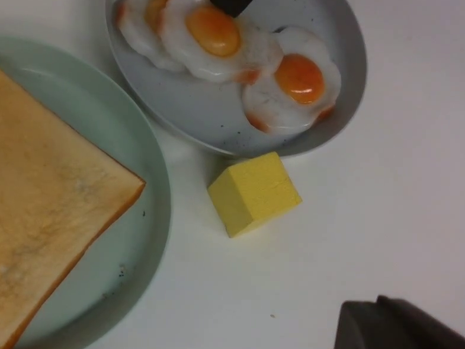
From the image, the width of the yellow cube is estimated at 0.046 m.
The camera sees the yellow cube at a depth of 0.300 m.
